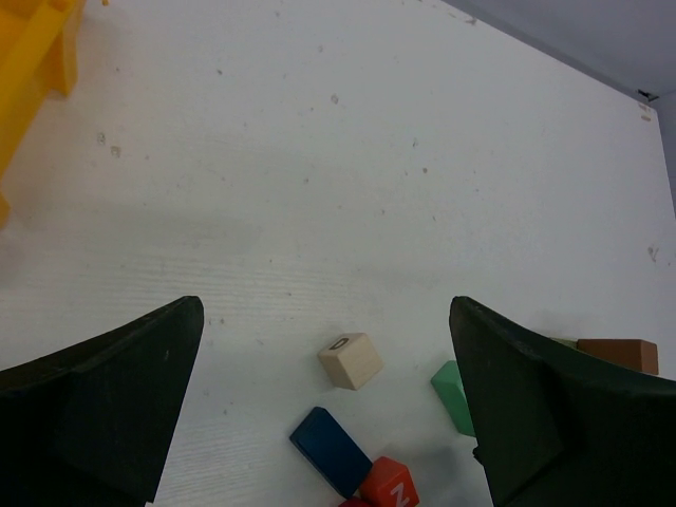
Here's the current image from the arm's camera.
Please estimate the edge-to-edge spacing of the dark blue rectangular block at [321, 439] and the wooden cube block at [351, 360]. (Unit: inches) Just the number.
0.7
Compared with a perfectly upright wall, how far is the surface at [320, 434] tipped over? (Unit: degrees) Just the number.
88
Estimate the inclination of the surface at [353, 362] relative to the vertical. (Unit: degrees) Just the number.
86
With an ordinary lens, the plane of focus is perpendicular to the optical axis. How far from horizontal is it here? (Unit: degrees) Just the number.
31
